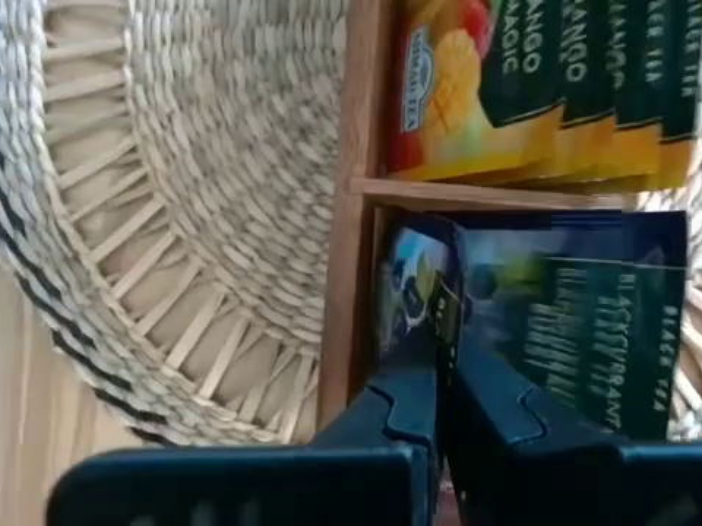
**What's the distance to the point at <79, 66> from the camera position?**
about 19.7 cm

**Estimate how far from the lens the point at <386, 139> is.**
about 14.8 cm

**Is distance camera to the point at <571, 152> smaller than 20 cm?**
yes

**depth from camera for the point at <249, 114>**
about 18.5 cm

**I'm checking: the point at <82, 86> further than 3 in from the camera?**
yes

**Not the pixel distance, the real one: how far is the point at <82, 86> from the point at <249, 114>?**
about 6.9 cm

